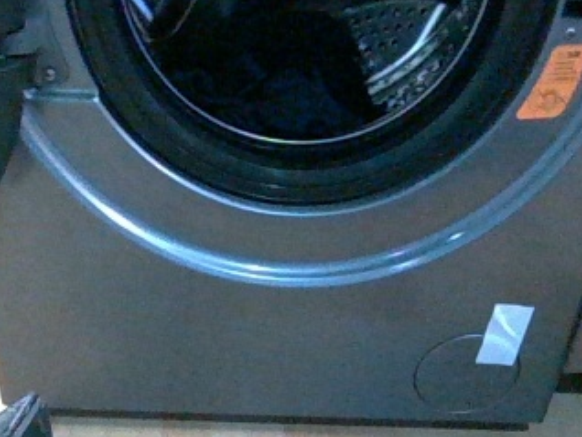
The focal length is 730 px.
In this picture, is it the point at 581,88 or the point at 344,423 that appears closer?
the point at 581,88

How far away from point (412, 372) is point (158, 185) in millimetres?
348

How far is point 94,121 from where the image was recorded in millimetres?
638

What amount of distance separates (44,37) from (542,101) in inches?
16.04

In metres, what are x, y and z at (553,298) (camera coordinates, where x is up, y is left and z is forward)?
(-0.083, -0.267, 0.745)

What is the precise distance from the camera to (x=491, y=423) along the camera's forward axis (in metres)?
0.852

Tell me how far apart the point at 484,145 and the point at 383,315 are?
0.690ft

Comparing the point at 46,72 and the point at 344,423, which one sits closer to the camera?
the point at 46,72

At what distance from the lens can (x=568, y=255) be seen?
0.716 meters

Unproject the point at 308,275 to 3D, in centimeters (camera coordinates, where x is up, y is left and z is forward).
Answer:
(-5.6, -1.7, 71.2)

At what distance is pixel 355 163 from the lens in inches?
27.38

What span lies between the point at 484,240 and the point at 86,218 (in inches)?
15.08

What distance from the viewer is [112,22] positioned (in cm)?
62.4

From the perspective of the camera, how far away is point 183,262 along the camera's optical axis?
70.5cm

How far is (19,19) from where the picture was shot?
0.559 meters

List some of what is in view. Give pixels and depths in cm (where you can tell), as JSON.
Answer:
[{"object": "clothes", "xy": [271, 86]}, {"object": "washing machine", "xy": [237, 315], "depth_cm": 75.9}]

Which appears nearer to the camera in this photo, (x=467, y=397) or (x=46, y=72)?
(x=46, y=72)

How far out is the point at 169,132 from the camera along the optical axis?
671mm
